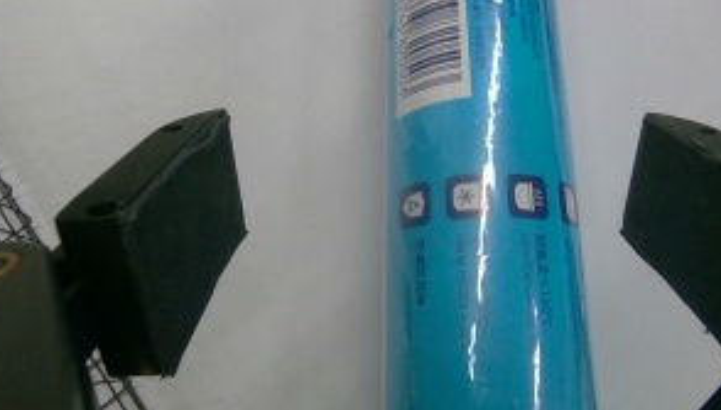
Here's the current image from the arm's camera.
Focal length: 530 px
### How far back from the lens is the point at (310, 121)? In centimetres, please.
Close to 20.4 centimetres.

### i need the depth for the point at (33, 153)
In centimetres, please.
It's roughly 19.5 centimetres from the lens.

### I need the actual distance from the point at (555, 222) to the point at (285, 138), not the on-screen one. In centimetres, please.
Approximately 10.7 centimetres.

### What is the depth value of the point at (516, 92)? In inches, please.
Approximately 5.7 inches.

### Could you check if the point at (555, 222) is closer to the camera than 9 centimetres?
No

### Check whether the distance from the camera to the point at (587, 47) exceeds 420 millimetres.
No

